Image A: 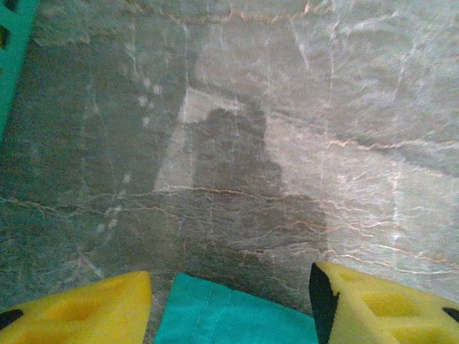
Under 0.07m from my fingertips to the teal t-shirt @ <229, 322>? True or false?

true

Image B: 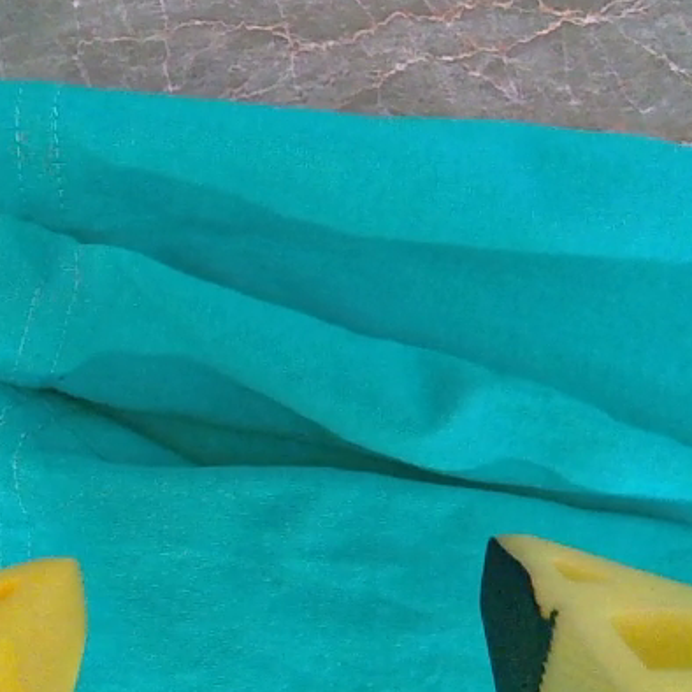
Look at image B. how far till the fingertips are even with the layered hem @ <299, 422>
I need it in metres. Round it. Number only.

0.04

